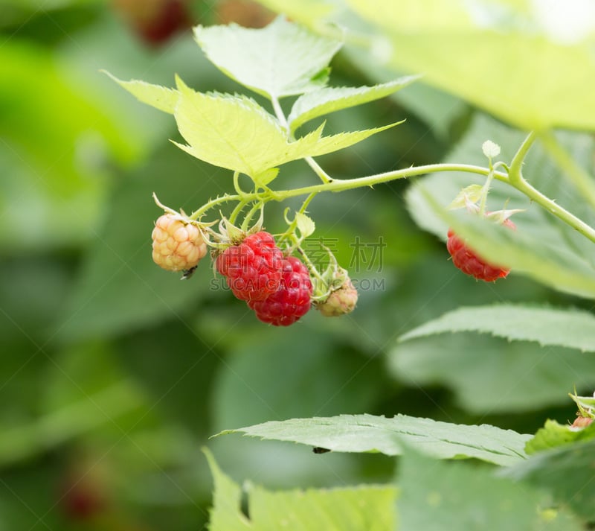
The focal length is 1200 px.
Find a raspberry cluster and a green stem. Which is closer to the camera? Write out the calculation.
Raspberry cluster: pixel (267, 279), depth ≈ 32.7 cm
Green stem: pixel (387, 177), depth ≈ 29.4 cm
Depths: 29.4 < 32.7
Answer: green stem
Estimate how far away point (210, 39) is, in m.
0.343
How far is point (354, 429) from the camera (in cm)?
27.9
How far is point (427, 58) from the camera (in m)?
0.218
